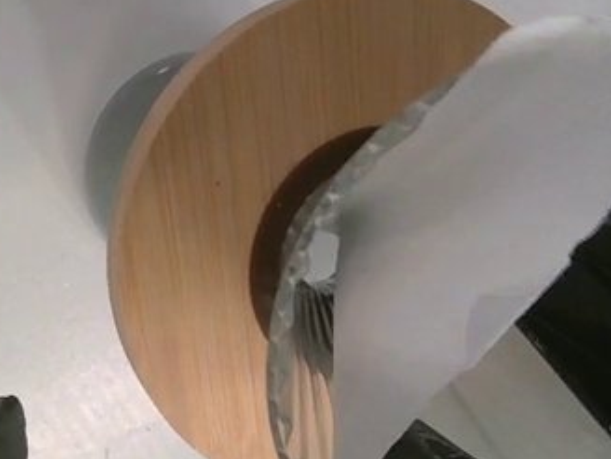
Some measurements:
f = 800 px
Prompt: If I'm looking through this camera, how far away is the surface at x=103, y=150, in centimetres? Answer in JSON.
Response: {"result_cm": 29.6}

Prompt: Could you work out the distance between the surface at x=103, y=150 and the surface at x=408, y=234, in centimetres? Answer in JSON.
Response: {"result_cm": 20.1}

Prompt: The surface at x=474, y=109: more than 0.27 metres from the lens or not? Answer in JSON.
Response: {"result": false}

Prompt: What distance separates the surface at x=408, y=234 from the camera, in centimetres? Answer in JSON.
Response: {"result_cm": 11.9}

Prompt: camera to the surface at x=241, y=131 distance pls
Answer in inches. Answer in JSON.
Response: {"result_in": 6.6}

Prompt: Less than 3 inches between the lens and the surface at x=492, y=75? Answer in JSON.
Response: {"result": false}

